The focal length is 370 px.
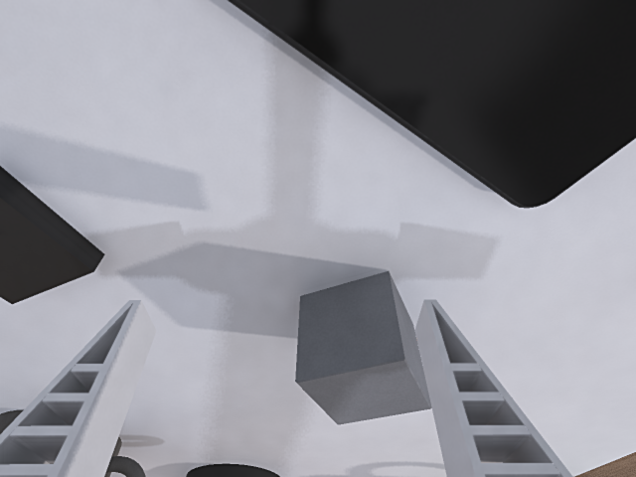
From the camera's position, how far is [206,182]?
0.129 m

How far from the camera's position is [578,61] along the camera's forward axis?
3.70 inches

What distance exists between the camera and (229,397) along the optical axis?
236 millimetres

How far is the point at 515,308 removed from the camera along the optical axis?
174mm

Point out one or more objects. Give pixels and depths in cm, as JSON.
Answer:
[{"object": "block", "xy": [360, 352], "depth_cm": 13.5}, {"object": "tile", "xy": [37, 244], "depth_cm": 13.6}]

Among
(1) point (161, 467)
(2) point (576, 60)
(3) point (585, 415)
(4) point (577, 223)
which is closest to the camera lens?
(2) point (576, 60)

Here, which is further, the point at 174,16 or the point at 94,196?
the point at 94,196

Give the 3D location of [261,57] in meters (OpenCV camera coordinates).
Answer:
(-0.015, -0.050, 0.102)

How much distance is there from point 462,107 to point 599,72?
0.034 metres

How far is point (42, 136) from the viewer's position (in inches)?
4.65

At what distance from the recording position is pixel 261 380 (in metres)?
0.221

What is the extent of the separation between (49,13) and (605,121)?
15.3cm

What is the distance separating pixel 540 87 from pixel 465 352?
0.073 m

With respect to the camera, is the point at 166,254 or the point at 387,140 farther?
the point at 166,254

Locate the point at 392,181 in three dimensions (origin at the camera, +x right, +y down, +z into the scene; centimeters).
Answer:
(2.6, -2.0, 12.8)

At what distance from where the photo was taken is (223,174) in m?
0.127

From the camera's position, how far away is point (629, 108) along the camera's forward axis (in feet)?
0.335

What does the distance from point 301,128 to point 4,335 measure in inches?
7.68
